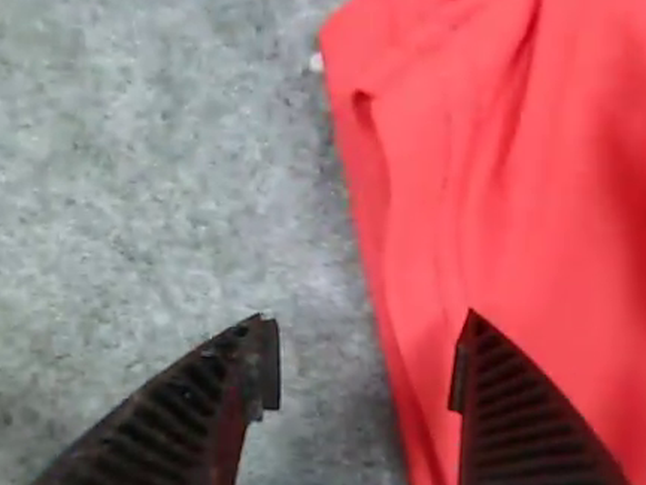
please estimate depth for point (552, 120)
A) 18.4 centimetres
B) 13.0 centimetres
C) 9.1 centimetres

B

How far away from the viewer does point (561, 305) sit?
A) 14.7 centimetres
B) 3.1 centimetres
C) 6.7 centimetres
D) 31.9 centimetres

A

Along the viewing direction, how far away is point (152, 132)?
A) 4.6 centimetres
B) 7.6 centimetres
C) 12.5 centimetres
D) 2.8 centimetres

C

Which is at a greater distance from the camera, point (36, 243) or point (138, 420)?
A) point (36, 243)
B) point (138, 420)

A

